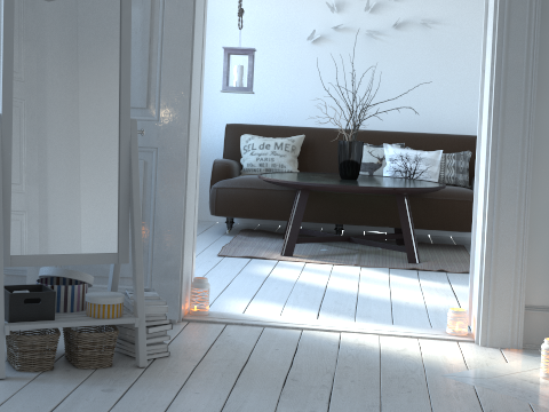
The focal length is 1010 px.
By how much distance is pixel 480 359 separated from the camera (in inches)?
163

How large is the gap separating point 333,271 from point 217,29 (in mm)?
3011

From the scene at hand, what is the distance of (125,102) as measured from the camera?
378cm

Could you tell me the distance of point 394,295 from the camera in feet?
18.0

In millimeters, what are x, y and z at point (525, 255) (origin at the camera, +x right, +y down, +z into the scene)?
(1053, 206, 4322)

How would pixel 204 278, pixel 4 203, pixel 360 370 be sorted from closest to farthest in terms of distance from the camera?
pixel 4 203, pixel 360 370, pixel 204 278

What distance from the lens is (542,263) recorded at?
437 centimetres

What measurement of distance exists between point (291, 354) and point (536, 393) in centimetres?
94

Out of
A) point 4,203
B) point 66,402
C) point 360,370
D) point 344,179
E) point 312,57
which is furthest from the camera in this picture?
point 312,57

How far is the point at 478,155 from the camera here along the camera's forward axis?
4.61m

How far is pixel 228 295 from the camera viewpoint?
5.22 m

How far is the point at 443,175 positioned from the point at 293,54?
1614 millimetres

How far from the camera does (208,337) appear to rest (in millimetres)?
4273

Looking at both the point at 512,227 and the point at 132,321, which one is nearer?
the point at 132,321

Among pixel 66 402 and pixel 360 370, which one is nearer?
pixel 66 402

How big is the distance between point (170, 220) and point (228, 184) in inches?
124

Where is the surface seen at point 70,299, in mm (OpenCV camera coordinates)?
(-751, 341, 3738)

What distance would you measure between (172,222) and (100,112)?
0.82 meters

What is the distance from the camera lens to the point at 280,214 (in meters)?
7.49

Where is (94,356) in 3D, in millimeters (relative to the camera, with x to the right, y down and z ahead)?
(-646, 536, 3657)

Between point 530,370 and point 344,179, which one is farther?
point 344,179

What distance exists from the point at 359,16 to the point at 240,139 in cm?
141

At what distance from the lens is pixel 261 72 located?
840cm
